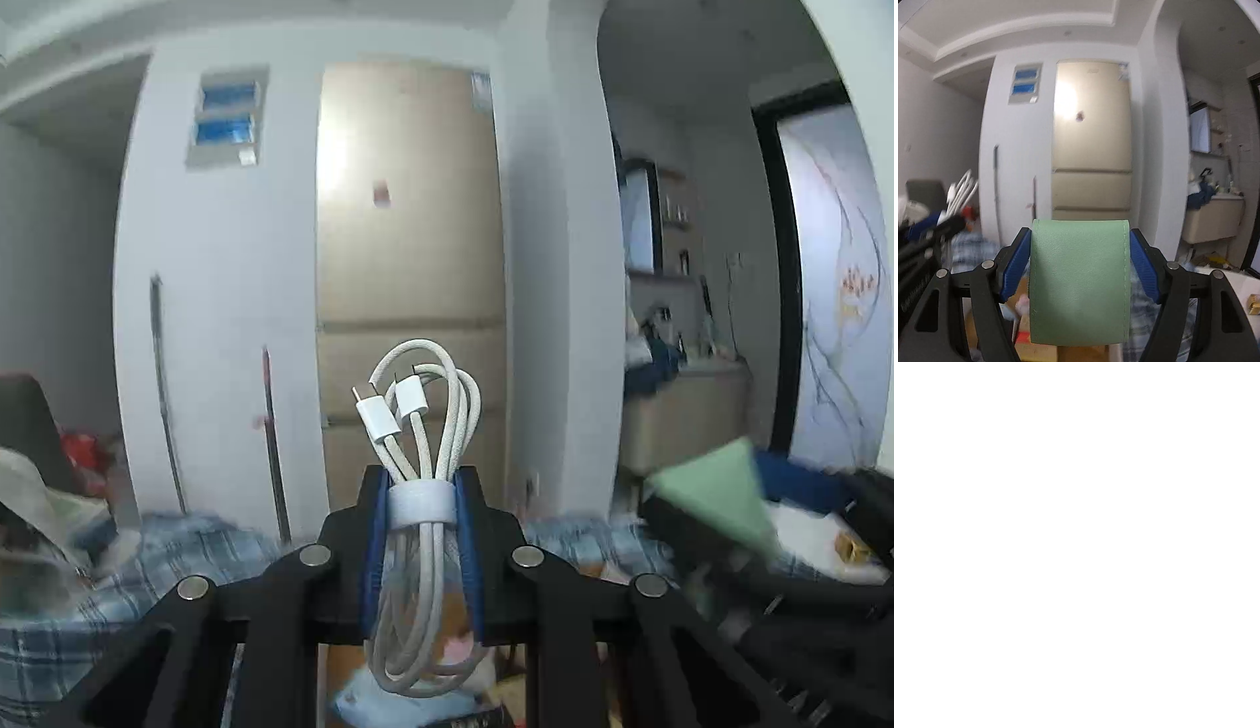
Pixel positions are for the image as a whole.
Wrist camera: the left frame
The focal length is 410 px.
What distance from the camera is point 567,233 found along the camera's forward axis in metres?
1.258

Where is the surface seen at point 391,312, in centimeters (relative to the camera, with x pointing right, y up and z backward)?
(-14.2, 13.3, -105.4)

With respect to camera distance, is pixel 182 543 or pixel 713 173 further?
pixel 713 173

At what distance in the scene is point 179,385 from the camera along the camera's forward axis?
135.8 centimetres

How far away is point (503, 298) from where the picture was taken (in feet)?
3.693

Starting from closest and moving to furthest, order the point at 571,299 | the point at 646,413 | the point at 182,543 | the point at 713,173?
the point at 182,543 < the point at 571,299 < the point at 646,413 < the point at 713,173

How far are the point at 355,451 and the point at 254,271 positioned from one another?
2.742 ft

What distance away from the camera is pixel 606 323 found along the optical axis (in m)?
1.313

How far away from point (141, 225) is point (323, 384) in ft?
3.737

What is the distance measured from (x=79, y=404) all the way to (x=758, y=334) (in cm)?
437.6

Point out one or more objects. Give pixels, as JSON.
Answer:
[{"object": "coiled white charging cable", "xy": [420, 456]}, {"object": "blue plaid cloth", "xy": [43, 628]}, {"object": "green pouch", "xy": [719, 495]}]

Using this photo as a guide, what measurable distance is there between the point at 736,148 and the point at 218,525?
8.348 feet

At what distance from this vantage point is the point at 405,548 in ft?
0.356

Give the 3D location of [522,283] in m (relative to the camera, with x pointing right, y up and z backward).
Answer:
(0.304, 0.318, -1.589)

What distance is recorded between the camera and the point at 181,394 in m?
1.364

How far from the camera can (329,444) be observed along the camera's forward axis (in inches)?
41.16

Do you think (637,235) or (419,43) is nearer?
(419,43)

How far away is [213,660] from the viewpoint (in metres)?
0.049
